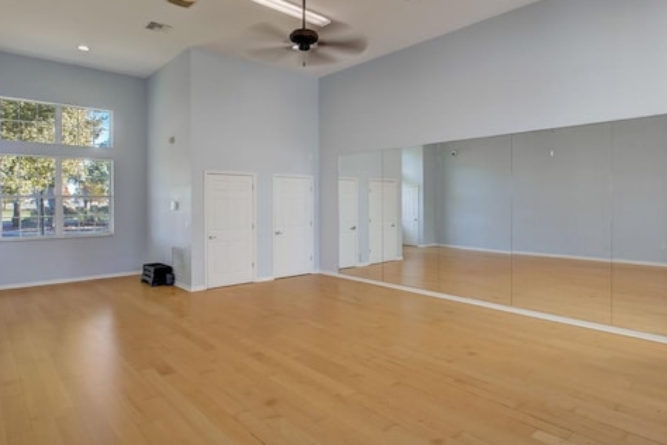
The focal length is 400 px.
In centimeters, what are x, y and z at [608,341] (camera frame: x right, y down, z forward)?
(287, 123, 433)

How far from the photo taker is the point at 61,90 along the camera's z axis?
7.35 metres

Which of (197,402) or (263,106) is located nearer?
(197,402)

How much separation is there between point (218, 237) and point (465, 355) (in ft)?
15.1

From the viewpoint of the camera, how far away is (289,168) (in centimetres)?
797

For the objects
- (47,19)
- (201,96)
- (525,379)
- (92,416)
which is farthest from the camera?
(201,96)

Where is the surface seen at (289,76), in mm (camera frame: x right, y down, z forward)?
(-887, -2920, 7899)

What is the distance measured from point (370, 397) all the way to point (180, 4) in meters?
5.04

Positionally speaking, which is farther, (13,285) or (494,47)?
(13,285)

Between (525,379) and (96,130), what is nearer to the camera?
(525,379)

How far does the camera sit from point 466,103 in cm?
589

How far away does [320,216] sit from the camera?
331 inches

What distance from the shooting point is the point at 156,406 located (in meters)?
3.00

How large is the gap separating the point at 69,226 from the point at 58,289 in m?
1.26

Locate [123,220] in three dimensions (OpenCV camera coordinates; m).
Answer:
(-4.27, -0.06, 8.19)

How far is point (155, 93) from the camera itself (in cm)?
790

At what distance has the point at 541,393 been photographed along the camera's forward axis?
3.18m

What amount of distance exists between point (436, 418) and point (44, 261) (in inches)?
293

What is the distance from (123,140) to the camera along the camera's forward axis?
8.11 metres

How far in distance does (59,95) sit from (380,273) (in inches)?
267

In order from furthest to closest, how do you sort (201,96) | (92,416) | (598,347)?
(201,96) > (598,347) > (92,416)

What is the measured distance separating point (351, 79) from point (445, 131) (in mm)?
2422

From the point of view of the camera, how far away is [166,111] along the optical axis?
295 inches
